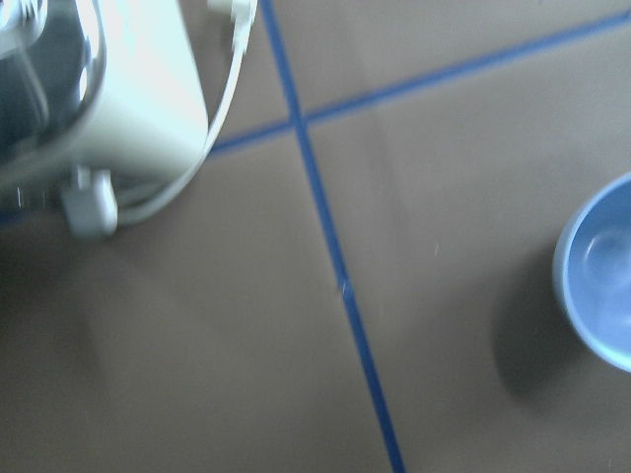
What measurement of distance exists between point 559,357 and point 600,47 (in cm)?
23.7

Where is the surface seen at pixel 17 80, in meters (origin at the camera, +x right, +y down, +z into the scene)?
(-0.124, -0.066, 0.190)

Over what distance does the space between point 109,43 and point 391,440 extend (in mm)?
329

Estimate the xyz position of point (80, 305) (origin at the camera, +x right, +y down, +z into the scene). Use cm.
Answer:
(-19.2, 5.5, 37.4)

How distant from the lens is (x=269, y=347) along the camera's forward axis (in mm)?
366

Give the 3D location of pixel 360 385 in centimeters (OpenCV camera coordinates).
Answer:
(3.5, 11.6, 36.2)

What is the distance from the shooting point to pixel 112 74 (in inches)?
8.02

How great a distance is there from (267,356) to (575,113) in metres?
0.302

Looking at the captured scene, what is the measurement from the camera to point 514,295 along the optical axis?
353 millimetres

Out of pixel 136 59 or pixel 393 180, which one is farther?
pixel 393 180

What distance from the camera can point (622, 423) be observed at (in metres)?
0.349

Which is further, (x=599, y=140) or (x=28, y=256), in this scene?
(x=28, y=256)

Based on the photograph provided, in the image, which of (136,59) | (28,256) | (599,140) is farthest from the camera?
(28,256)

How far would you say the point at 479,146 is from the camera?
13.84 inches

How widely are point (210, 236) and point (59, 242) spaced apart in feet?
0.411

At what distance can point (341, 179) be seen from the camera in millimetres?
359

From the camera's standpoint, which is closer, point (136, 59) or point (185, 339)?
point (136, 59)

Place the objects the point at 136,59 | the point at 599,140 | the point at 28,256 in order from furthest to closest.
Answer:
the point at 28,256
the point at 599,140
the point at 136,59

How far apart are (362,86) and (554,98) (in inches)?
5.73

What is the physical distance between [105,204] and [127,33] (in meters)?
0.085

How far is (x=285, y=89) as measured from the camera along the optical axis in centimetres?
36.0

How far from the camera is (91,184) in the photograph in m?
0.233

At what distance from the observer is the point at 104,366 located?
374mm
